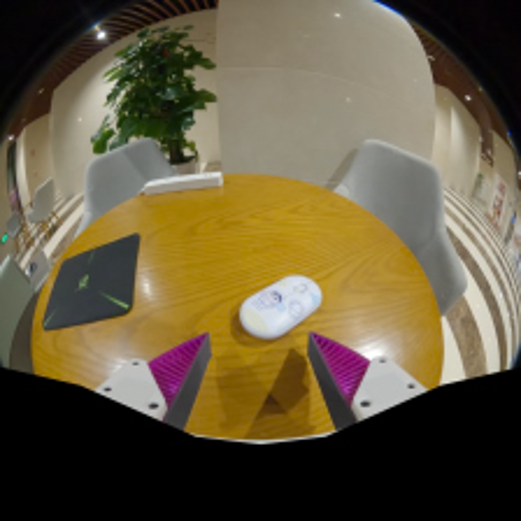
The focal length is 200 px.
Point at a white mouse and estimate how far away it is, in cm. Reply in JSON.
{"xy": [277, 308], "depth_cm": 22.0}
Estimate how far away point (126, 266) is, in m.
0.294
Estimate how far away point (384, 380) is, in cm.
7.3
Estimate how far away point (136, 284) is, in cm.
26.9
